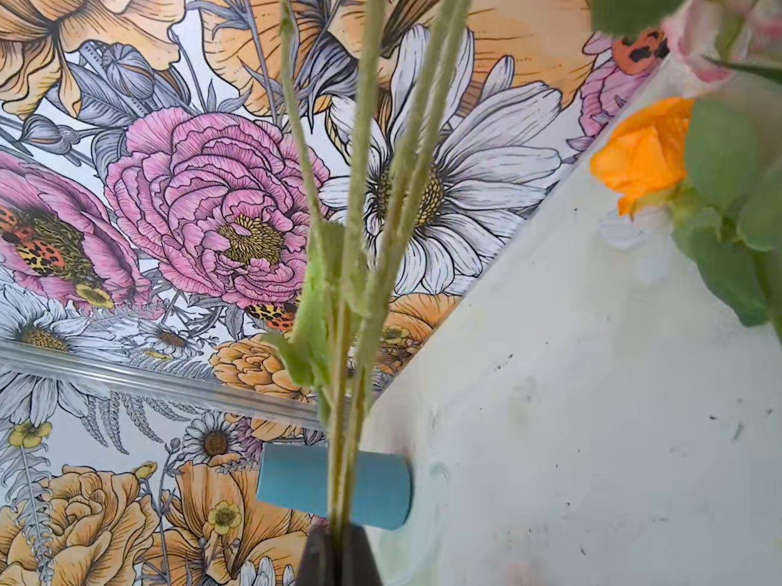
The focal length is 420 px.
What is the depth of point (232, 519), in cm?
84.1
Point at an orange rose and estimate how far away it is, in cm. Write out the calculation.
Pixel: (639, 162)
Edges: (629, 116), (675, 185)
Span in pixels = √((675 − 629)² + (185 − 116)²) = 83 px
Actual span ≈ 5.4 cm
Depth = focal length × actual span / span in pixels = 420 × 5.4 / 83 = 27.3 cm
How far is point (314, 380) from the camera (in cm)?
12.1
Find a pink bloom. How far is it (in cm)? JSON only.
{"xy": [205, 190], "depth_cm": 52.0}
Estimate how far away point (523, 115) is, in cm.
40.7
